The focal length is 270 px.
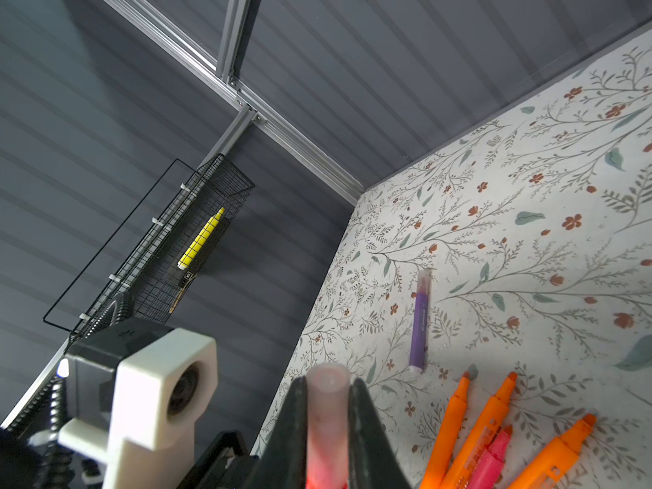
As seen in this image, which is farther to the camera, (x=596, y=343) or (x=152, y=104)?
(x=152, y=104)

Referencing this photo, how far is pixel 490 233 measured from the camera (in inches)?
13.42

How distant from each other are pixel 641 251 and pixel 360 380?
27.1 cm

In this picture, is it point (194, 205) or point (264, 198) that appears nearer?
point (194, 205)

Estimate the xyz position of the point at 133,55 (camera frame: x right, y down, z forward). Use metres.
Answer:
(-0.437, -0.401, 0.624)

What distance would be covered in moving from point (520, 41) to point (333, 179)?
0.50 meters

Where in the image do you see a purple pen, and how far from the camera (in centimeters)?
(420, 321), 34.7 centimeters

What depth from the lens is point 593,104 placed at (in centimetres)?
31.0

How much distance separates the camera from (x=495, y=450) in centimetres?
21.4

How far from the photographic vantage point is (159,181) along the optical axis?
0.61m

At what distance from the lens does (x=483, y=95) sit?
1.545ft

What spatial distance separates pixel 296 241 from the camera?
0.74 meters

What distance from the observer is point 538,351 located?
0.23 m

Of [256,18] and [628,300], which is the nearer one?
[628,300]

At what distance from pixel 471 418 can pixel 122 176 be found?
0.70 metres

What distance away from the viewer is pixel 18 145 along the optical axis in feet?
1.67

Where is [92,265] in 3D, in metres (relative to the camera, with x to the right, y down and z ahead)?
(-0.443, 0.036, 0.530)

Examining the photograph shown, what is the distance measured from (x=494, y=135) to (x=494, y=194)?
0.12m
